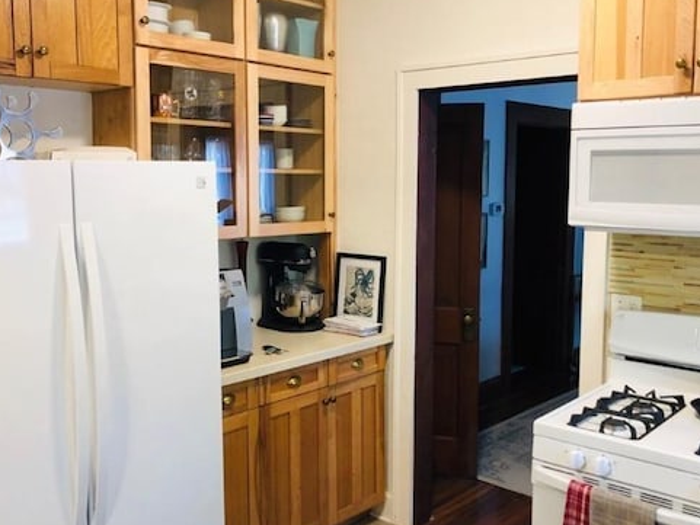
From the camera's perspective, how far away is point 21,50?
8.11 ft

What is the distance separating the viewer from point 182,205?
233 centimetres

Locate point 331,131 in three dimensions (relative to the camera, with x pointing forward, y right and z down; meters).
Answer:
(3.54, -0.09, -0.61)

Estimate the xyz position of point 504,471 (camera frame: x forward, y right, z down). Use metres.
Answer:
(4.08, 0.84, 1.14)

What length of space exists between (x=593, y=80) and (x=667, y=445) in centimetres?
109

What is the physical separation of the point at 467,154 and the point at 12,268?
2426 millimetres

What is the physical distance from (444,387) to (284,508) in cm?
125

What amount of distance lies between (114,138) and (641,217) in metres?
1.93

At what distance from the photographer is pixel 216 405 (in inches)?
98.2

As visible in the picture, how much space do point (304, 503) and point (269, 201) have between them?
1317 millimetres

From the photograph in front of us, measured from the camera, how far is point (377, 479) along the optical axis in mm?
3458

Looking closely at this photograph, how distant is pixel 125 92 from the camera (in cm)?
283

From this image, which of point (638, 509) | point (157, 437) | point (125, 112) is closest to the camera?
point (638, 509)

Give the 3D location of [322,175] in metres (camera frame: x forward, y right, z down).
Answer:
(3.54, -0.13, -0.41)

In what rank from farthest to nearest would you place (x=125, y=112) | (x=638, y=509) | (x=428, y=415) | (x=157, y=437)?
(x=428, y=415) → (x=125, y=112) → (x=157, y=437) → (x=638, y=509)

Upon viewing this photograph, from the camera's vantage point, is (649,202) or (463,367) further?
(463,367)

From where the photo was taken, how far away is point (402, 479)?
11.3 feet

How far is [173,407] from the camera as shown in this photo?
237 centimetres

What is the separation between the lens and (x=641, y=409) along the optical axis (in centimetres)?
223

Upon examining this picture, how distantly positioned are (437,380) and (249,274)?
46.2 inches

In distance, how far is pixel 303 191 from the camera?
3.56 m

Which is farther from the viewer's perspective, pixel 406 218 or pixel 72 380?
pixel 406 218
